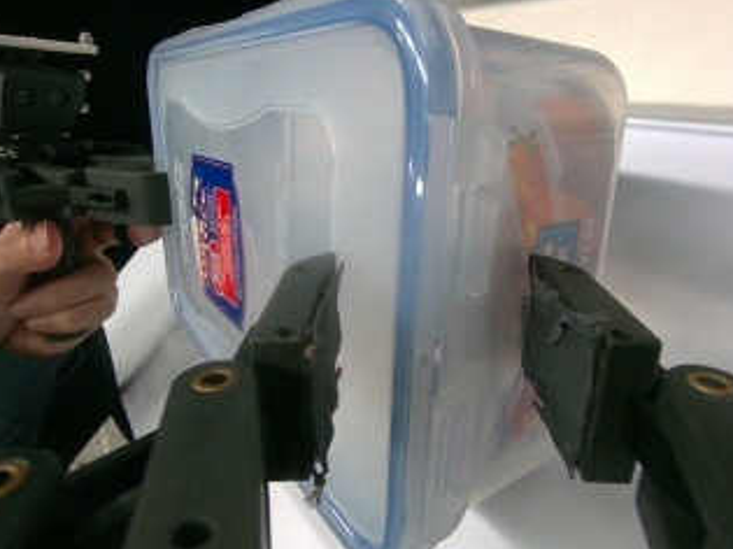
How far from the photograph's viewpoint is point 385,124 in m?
0.09

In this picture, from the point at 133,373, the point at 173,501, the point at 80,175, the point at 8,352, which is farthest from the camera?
the point at 133,373

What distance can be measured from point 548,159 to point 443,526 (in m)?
0.08

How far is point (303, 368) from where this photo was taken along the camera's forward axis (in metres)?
0.07

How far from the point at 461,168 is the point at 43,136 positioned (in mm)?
271

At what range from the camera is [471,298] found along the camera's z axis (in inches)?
3.52

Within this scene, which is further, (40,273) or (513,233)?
(40,273)

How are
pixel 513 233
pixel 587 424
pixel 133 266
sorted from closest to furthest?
pixel 587 424
pixel 513 233
pixel 133 266

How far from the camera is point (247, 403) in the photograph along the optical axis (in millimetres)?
63

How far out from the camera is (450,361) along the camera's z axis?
9.1 cm

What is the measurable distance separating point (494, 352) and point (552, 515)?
91 millimetres

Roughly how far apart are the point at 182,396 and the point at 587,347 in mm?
58

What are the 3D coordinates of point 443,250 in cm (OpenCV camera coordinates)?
(1.3, -0.4, 8.4)

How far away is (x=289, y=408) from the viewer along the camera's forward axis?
7.3 centimetres

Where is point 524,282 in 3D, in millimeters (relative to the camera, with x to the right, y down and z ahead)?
(33, 2, 104)

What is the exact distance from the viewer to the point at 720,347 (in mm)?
153

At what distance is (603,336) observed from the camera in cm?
7.2

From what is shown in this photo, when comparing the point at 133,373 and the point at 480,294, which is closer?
the point at 480,294

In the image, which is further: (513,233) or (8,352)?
(8,352)

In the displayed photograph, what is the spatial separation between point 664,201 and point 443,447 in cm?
15.3

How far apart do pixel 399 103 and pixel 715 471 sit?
65 mm

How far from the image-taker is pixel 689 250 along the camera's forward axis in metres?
0.17

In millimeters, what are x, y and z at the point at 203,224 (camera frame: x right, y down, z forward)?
(-68, -21, 213)
